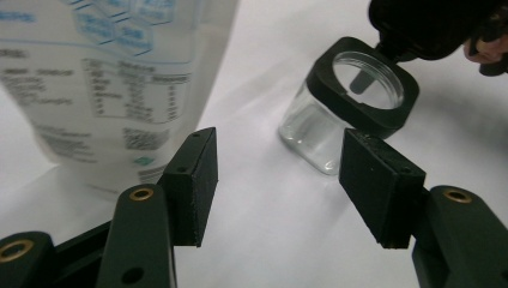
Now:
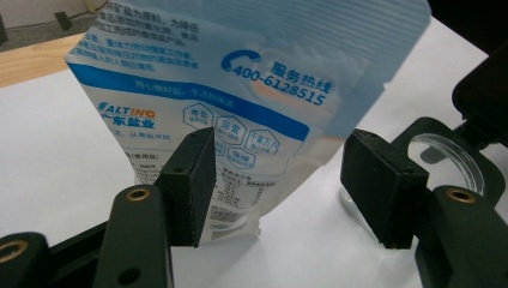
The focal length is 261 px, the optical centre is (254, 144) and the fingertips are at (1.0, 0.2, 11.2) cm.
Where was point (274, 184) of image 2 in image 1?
[187, 77]
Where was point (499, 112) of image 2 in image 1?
[407, 22]
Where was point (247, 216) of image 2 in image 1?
[172, 139]
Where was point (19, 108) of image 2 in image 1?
out of view
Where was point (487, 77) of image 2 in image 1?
out of view
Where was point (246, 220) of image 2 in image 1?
[172, 145]
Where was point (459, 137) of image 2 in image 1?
[378, 53]
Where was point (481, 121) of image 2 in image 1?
[394, 35]
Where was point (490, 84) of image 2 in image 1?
out of view
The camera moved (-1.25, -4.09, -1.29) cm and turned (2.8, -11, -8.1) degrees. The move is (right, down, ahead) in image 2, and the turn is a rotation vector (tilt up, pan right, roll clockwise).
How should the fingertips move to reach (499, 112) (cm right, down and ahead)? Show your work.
In image 1: (407, 22)
Lens distortion: small
Corrected for the turn = (407, 22) rotated by (-2.8, 11, 8.1) degrees = (497, 49)
Disparity in y = 49 - 112 = -63 px
Pixels from centre = 49 - 144 = -95 px
Depth = (focal length * move down - pixels from centre * move ahead) / disparity = (261 * (-4.09) - (-95) * (-1.29)) / (-63) = (-1067.49 - 122.55) / (-63) = -1190.04 / (-63) = 18.9 cm
Right of the camera ≈ 17.9 cm
Down from the camera ≈ -2.3 cm
From the fingertips = (right, down, depth) - fingertips = (17.9, -2.3, 18.9) - (1.0, 0.2, 11.2) = (16.9, -2.5, 7.7) cm
If I closed now, would that point be between the fingertips? no
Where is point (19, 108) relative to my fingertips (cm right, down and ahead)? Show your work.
In image 1: out of view, so can't triangulate
Depth by eye ≈ 24.4 cm
Right of the camera ≈ -22.2 cm
Down from the camera ≈ -3.4 cm
From the fingertips = (right, down, depth) - fingertips = (-22.2, -3.4, 24.4) - (1.0, 0.2, 11.2) = (-23.2, -3.6, 13.2) cm
If I closed now, would that point be between the fingertips? no
